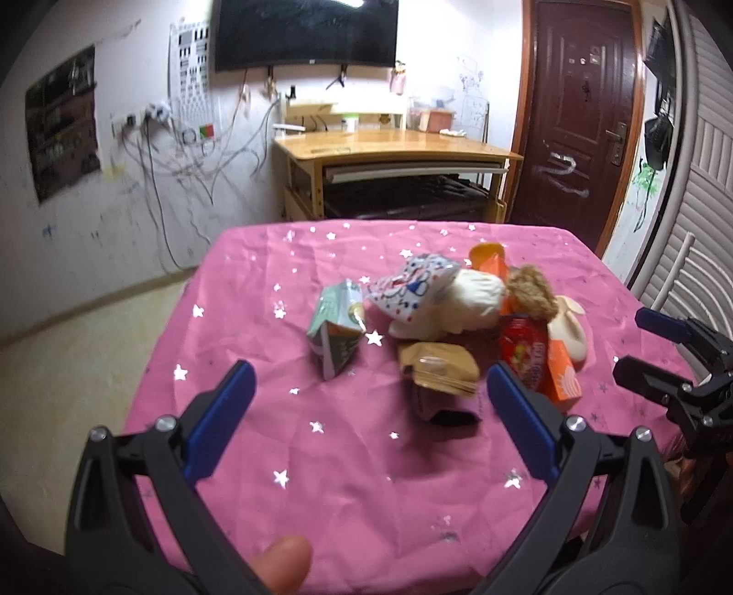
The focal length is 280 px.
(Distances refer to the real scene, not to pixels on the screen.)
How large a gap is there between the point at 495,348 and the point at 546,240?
10.93 inches

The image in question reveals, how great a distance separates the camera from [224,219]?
1.396 m

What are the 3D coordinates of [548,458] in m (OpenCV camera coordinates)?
(0.050, 0.048, 0.057)

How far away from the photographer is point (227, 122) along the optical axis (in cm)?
110.6

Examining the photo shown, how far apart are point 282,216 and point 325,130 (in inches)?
21.90

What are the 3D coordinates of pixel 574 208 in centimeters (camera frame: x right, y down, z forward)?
(131.8, -52.3, 142.6)

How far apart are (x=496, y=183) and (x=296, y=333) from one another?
4.780 ft

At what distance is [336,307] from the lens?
0.229 metres

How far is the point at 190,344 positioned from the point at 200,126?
4.576 ft

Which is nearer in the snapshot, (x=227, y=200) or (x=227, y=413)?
(x=227, y=413)

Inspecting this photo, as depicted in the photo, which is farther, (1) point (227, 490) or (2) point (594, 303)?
(2) point (594, 303)

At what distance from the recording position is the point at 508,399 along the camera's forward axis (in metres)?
0.090

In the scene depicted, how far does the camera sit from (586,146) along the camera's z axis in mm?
1193

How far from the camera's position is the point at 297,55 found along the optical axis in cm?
100.3

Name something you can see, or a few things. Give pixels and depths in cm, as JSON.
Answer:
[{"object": "pink tablecloth", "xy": [348, 458], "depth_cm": 14.2}]

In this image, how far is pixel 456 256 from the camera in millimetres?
326

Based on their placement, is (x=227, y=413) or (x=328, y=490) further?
(x=328, y=490)

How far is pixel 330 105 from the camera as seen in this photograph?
4.103ft
